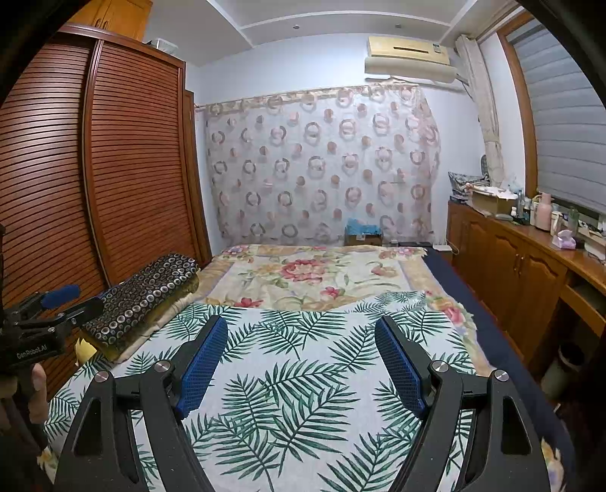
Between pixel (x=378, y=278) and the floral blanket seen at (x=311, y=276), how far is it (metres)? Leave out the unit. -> 0.34
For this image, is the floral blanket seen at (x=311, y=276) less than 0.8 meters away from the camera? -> no
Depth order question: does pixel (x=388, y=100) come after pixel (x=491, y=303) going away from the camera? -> yes
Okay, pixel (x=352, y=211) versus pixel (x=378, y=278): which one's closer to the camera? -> pixel (x=378, y=278)
